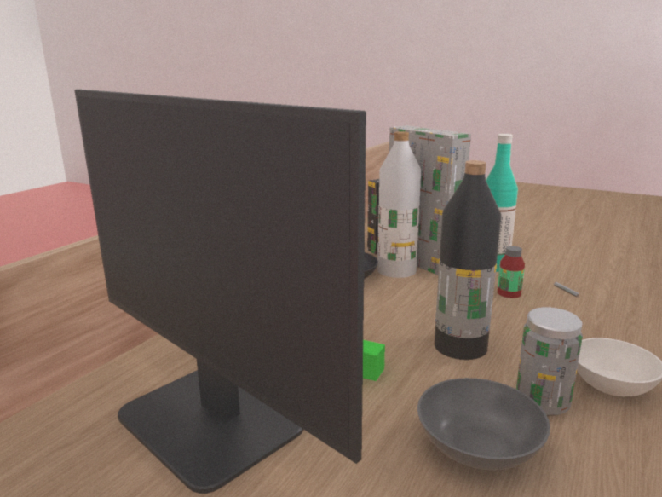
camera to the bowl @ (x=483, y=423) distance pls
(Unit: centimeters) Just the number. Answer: 69.9
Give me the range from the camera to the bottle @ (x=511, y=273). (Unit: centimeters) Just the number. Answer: 105.4
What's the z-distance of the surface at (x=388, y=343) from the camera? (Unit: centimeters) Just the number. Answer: 90.7
